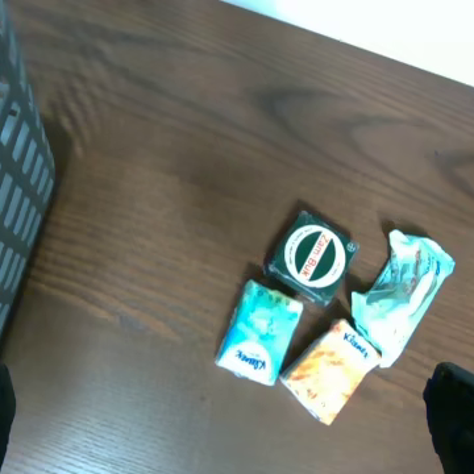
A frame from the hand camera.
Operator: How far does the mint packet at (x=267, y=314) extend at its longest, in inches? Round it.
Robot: 3 in, roughly.
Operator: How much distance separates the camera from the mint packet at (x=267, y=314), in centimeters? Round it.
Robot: 36 cm.
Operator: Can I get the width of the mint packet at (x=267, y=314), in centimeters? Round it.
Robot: 5 cm, roughly.
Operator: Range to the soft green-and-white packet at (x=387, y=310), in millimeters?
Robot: 363 mm.
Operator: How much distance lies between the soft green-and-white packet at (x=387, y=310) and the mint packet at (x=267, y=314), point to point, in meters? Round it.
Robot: They're about 0.10 m apart.
